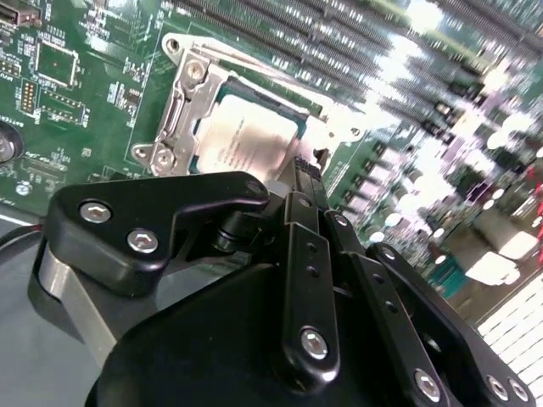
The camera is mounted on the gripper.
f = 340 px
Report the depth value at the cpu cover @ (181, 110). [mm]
156
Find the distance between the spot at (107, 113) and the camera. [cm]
16.1
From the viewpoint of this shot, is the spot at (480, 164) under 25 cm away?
Yes.
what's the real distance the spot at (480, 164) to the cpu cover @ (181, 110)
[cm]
15.9
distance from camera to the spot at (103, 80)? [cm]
15.3
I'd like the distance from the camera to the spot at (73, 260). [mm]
69
